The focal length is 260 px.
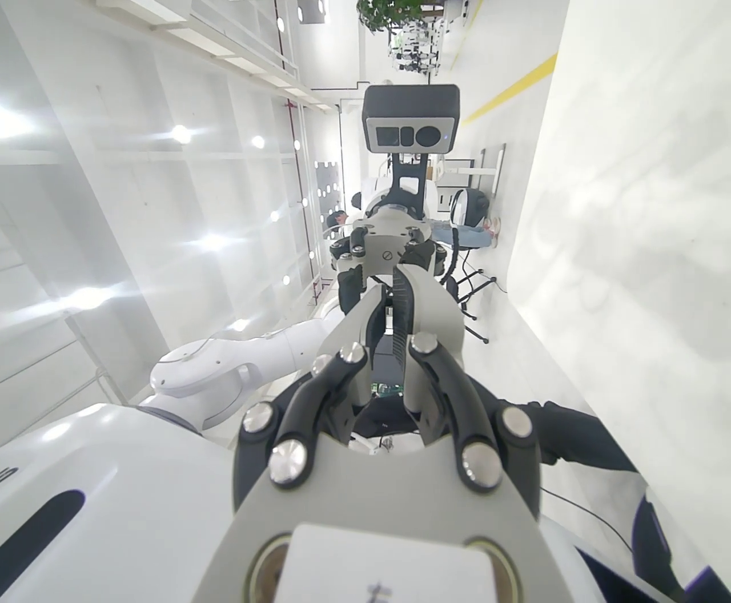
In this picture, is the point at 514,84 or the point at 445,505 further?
the point at 514,84

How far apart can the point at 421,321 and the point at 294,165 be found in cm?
715.8

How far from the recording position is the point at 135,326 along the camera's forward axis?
10.889ft

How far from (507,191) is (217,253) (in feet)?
14.55

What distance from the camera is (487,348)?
2.69 m

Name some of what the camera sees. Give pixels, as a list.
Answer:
- green plant (382, 8)

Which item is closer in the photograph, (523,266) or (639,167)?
(639,167)

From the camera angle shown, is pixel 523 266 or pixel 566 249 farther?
pixel 523 266

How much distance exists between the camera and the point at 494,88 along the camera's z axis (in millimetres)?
2669

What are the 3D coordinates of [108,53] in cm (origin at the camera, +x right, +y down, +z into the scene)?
(-335.4, -274.2, 301.7)

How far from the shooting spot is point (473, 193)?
2.73m

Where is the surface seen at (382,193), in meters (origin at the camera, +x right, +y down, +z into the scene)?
(-0.005, -0.096, 0.274)

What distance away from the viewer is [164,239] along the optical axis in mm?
3585

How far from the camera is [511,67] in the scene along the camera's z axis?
7.521ft

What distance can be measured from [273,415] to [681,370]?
0.910 feet

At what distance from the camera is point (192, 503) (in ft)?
0.81

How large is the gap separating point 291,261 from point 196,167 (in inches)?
99.35

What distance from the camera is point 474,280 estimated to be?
3222 millimetres
